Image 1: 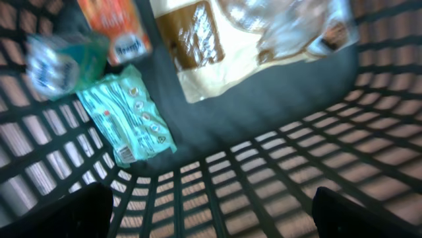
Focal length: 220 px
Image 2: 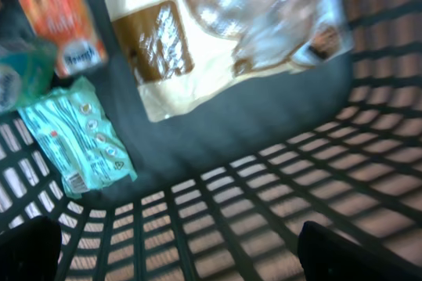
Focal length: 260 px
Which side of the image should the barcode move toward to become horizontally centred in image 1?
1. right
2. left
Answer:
1
